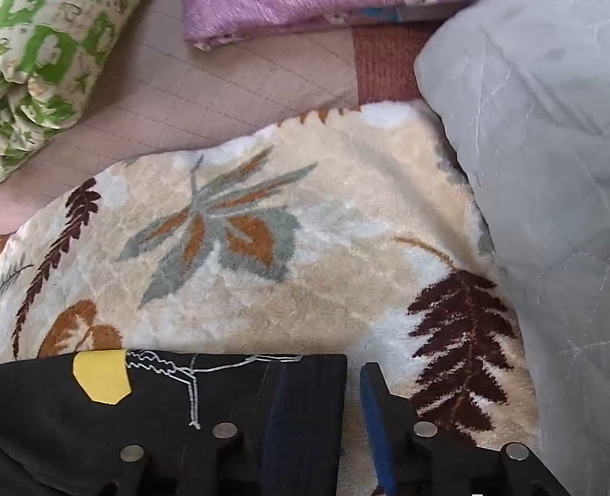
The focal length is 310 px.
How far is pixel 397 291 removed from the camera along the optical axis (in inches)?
6.70

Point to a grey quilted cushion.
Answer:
(590, 194)

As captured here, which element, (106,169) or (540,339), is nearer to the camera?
(540,339)

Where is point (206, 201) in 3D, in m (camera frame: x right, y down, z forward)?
(-0.080, -0.039, 0.245)

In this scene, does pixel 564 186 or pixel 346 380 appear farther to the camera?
pixel 346 380

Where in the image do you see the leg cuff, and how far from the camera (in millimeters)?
(311, 398), 139 millimeters

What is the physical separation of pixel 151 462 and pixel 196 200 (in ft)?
0.708

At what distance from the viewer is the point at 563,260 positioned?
0.306 ft

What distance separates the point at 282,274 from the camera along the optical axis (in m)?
0.193

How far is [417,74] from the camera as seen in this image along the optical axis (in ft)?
0.702

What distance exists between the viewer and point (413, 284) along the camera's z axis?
0.556ft

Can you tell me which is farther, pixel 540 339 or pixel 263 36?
pixel 263 36

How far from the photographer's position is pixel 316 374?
0.483 feet

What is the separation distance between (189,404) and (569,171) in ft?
0.719

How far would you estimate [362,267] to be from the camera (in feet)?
0.600

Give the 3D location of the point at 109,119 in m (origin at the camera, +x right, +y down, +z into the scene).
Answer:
(-0.195, -0.136, 0.253)

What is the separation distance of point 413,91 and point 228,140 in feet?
0.591

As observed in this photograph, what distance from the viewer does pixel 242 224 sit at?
0.223 metres

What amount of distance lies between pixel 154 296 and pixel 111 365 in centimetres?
5.9
